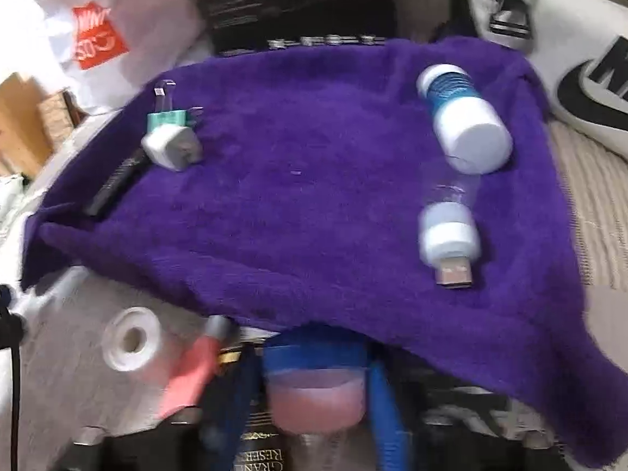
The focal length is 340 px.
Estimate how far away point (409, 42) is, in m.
0.203
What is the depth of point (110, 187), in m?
0.215
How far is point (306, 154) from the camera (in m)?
0.199
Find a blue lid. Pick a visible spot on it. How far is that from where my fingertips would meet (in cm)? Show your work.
Where the fingertips would meet: at (316, 360), depth ≈ 12.9 cm
Blue lid: at (313, 345), depth ≈ 10.7 cm
Forward = object depth - fingertip depth = 10.7 - 12.9 = -2.2 cm
Right of the fingertips ≈ -0.1 cm
Down from the fingertips ≈ -1.1 cm
Distance = √(forward² + right² + down²) = √((-2.2)² + (-0.1)² + (-1.1)²) = 2.5 cm
